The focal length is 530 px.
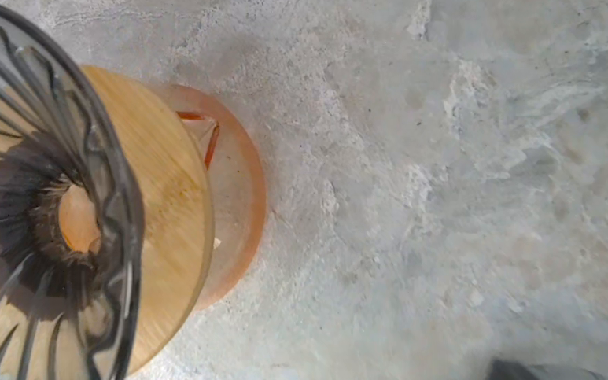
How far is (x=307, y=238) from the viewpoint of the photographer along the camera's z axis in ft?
0.865

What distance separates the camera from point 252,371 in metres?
0.269

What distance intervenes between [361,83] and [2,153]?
0.527ft

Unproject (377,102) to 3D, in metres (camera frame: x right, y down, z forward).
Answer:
(0.033, -0.040, 0.257)

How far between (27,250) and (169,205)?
5.4 cm

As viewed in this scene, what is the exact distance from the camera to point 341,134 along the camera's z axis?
0.259m

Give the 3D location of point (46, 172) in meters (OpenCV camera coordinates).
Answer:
(-0.089, -0.006, 0.174)

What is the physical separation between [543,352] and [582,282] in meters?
0.032

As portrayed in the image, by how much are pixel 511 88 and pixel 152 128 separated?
168 millimetres

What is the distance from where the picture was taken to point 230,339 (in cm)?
26.9

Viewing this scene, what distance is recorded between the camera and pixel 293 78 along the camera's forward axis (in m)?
0.260

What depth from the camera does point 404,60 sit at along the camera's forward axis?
255 millimetres

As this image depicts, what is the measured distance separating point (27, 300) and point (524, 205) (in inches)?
8.09

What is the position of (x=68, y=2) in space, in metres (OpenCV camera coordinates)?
(-0.132, -0.097, 0.269)

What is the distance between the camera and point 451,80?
0.831 feet

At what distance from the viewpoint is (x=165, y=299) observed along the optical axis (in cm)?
16.8

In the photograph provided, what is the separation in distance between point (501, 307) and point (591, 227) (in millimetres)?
50

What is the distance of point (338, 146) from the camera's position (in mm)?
260
